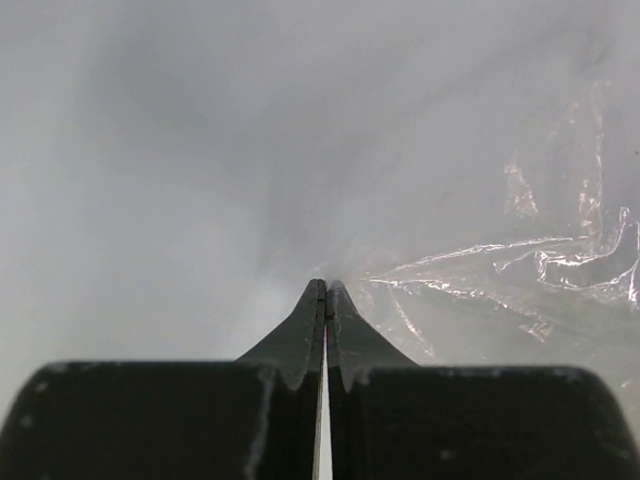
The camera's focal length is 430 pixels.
So how far is the surface at (234, 213) from the surface at (19, 16)?
(1) 0.101 m
(2) 0.069 m
(3) 0.214 m
(4) 0.147 m
1

Tell me which of the surface at (339, 68) and the surface at (220, 403) sits nearer to the lens.
(1) the surface at (220, 403)
(2) the surface at (339, 68)
1

Determine the distance from the surface at (15, 148) to the surface at (587, 321).
(1) 1.200 m
(2) 0.451 m
(3) 0.736 m
(4) 0.277 m
4

Depth reading at the surface at (587, 321)?
(1) 0.115 m
(2) 0.219 m
2

Estimate the true distance between the surface at (404, 137) and the surface at (220, 403).
(1) 0.325 m
(2) 0.091 m
(3) 0.612 m
(4) 0.172 m
4

